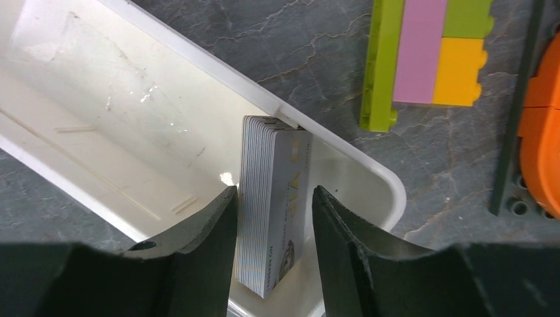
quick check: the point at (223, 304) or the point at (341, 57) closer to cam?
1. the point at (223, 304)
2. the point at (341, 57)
1

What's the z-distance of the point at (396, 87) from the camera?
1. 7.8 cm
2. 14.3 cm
2

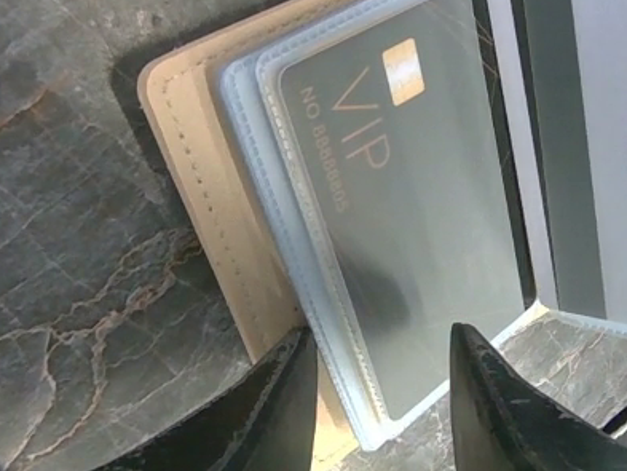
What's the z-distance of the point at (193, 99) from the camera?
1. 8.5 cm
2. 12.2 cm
2

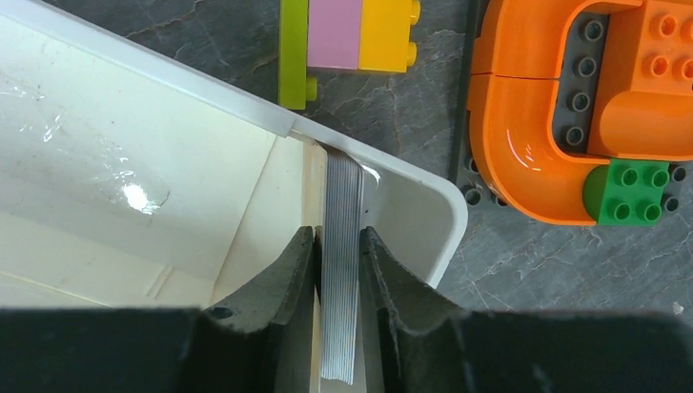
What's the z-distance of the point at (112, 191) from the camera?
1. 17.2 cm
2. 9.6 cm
1

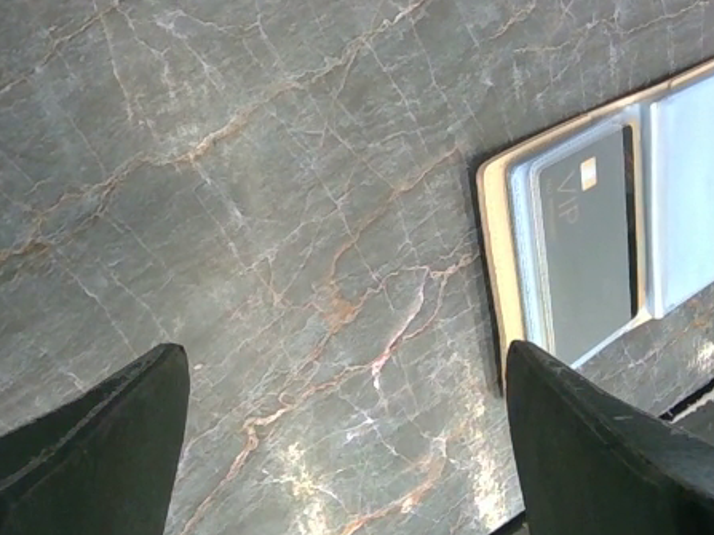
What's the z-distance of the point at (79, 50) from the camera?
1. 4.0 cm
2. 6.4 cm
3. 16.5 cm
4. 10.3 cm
3

